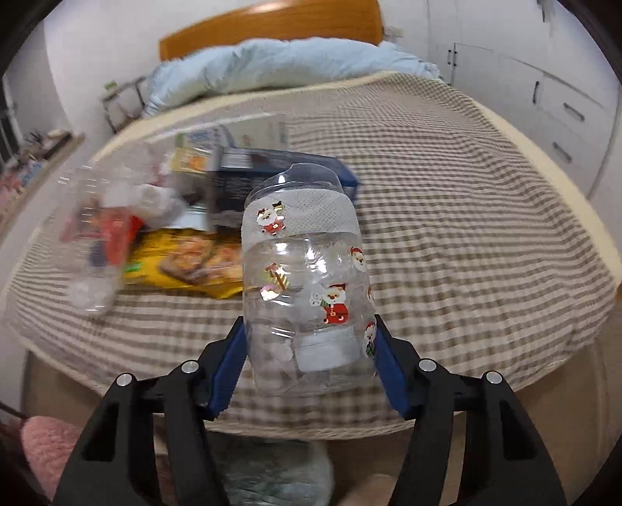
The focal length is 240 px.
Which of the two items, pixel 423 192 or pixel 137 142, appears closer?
pixel 423 192

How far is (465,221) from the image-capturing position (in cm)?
25.0

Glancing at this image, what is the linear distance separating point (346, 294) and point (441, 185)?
279mm

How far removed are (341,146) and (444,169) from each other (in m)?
0.177

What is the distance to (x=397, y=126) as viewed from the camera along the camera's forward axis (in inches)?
16.66

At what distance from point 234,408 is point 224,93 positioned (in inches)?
44.77

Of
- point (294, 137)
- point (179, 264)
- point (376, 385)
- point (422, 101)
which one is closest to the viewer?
point (376, 385)

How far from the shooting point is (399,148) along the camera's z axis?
363 millimetres

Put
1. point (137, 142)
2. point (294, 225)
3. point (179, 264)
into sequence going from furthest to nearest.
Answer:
point (137, 142) → point (179, 264) → point (294, 225)

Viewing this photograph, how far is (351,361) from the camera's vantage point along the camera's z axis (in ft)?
0.335

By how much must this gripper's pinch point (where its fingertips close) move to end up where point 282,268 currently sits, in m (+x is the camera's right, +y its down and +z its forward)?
(-0.014, -0.031, -0.016)

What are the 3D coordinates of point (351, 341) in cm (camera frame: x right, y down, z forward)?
(1.9, 3.9, 10.3)

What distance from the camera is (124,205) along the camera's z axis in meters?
0.211

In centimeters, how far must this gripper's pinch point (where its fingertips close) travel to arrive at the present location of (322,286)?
3.1

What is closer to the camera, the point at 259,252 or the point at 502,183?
the point at 259,252

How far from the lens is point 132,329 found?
18.9cm

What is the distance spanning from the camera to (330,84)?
2.216 ft

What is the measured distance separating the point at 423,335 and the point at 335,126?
421mm

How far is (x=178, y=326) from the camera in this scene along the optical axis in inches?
7.46

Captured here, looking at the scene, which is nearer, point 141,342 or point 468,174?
point 141,342

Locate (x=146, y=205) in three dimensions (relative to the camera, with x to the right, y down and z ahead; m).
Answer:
(-0.180, -0.056, 0.214)

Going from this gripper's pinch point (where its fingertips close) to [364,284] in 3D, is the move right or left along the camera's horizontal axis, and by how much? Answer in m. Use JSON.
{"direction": "right", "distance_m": 0.026}

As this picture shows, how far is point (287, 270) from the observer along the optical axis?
0.112 metres

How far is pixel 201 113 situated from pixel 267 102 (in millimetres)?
272

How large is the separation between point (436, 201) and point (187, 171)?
1.031ft

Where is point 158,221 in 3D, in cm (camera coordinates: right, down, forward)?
(-17.0, -4.0, 22.6)

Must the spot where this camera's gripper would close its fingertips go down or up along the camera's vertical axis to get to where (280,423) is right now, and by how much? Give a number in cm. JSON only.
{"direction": "down", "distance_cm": 9.3}
